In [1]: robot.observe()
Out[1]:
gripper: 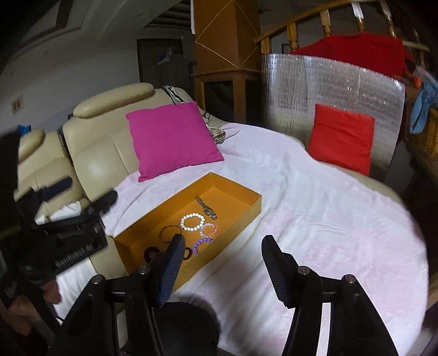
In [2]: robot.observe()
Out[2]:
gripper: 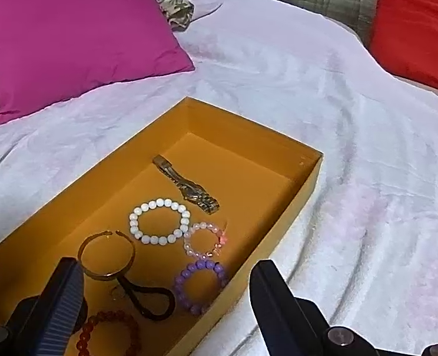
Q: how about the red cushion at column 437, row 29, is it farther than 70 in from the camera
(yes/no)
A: No.
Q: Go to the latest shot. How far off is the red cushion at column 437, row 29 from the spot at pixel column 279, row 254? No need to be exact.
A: I'd say 32 in.
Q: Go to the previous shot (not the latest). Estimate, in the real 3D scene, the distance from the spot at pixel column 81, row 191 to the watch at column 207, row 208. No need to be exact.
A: About 30 in.
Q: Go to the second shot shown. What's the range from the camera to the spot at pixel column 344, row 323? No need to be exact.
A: Close to 12 in.
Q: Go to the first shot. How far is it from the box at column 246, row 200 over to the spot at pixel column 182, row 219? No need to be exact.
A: Looks like 7 in.
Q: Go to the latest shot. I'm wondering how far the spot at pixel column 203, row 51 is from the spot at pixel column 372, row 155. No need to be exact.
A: About 17 in apart.
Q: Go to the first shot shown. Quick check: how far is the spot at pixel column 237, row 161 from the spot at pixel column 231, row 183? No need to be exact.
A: 11 in or so.
